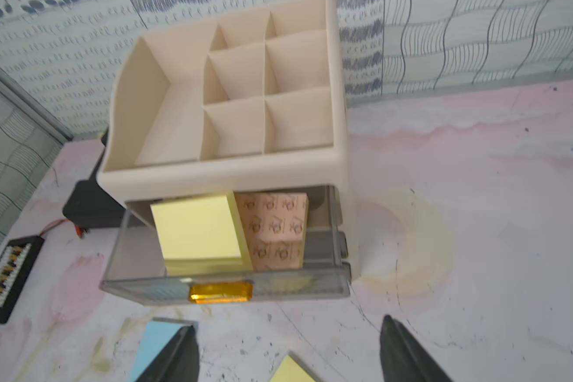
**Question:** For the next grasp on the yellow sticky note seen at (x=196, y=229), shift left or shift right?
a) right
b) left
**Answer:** b)

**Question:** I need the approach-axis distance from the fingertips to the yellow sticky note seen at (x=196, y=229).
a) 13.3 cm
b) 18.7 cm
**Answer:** a)

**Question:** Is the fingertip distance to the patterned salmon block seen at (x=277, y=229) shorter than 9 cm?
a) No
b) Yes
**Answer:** a)

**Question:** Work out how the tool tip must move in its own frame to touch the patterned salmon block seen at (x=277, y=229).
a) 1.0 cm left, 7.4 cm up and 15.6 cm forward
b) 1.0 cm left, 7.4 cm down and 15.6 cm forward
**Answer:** b)

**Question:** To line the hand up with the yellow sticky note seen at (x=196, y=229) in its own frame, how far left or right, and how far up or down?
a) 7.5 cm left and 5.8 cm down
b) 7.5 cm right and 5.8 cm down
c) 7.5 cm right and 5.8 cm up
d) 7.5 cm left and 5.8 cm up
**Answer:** a)

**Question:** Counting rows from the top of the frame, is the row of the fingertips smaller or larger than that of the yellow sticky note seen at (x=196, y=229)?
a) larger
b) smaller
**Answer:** a)

